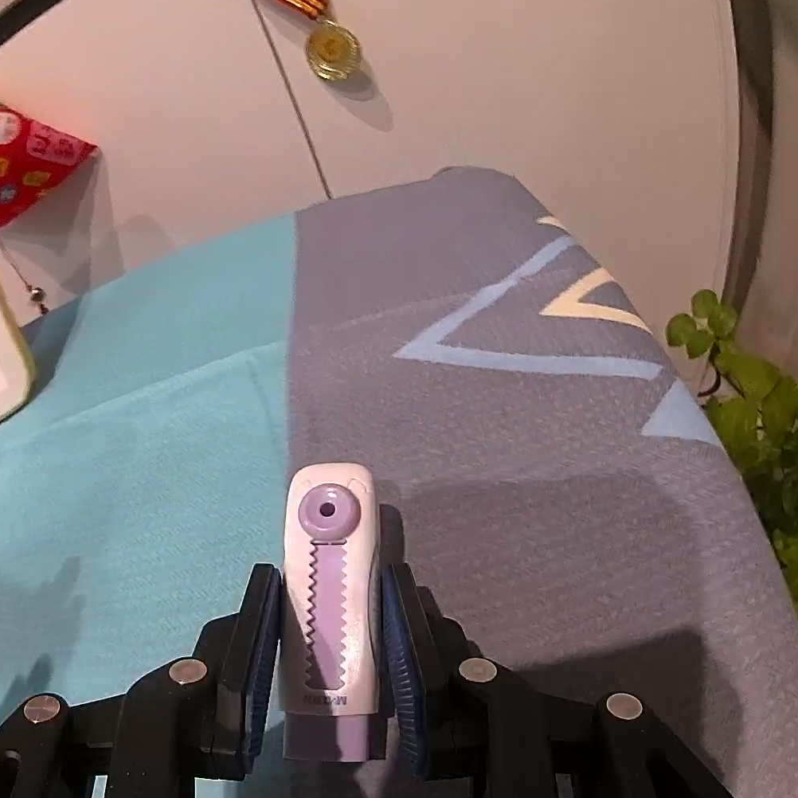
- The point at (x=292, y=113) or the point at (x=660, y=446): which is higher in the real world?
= point at (x=292, y=113)
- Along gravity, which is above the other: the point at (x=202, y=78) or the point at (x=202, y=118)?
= point at (x=202, y=78)
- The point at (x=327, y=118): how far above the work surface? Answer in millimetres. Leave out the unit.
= 35
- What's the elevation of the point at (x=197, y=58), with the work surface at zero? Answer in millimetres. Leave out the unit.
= 151
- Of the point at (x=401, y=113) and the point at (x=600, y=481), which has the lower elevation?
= point at (x=600, y=481)
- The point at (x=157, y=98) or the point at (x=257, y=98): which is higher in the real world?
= point at (x=157, y=98)
